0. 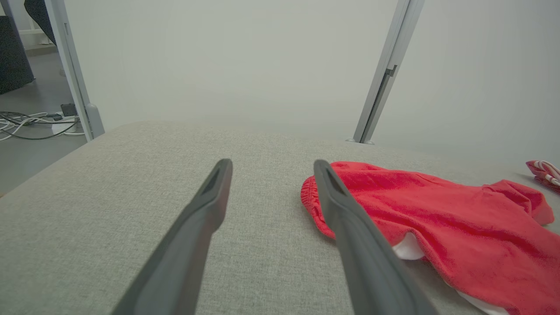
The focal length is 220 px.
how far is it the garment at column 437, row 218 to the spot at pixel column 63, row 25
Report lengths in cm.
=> About 110.7 centimeters
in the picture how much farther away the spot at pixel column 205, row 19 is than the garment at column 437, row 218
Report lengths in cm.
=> About 40.0 centimeters
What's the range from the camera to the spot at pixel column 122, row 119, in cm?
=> About 82.0 centimeters
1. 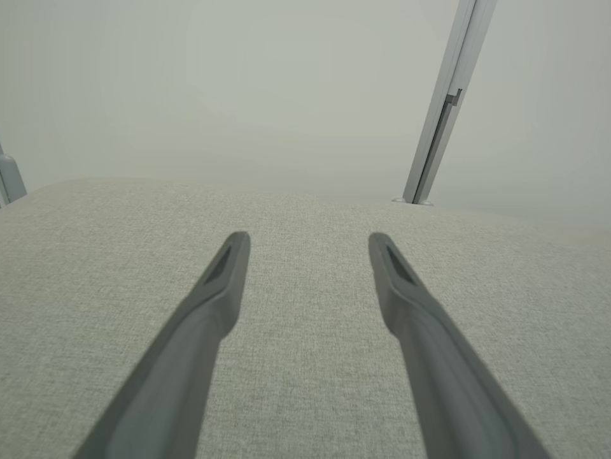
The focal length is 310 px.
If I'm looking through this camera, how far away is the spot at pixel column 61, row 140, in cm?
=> About 74.3 centimeters
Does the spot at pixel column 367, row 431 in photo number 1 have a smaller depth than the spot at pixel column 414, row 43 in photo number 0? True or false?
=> True
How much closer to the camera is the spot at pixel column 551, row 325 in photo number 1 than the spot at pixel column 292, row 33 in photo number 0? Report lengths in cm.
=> 36.9 centimeters
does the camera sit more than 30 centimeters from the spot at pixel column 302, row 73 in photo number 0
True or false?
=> True
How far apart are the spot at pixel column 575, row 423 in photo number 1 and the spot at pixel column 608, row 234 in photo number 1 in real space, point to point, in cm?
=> About 39.6 centimeters
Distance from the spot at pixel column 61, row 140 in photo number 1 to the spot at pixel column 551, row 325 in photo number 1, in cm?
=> About 97.7 centimeters
